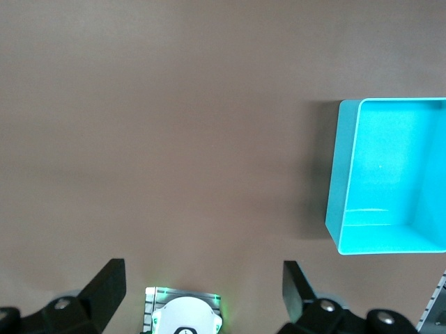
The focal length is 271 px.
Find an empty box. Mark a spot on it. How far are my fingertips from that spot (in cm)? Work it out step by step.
Where the fingertips would meet: at (206, 265), depth ≈ 16.4 cm
Empty box: at (389, 175), depth ≈ 61.8 cm
Ahead = object depth − fingertip depth = 61.8 − 16.4 = 45.4 cm
Right of the fingertips ≈ 39.2 cm
Down from the fingertips ≈ -4.4 cm
Total distance = √(ahead² + right² + down²) = √(45.4² + 39.2² + (-4.4)²) = 60.1 cm
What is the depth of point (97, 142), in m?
0.581
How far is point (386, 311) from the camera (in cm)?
9.8
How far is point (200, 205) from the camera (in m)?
0.634
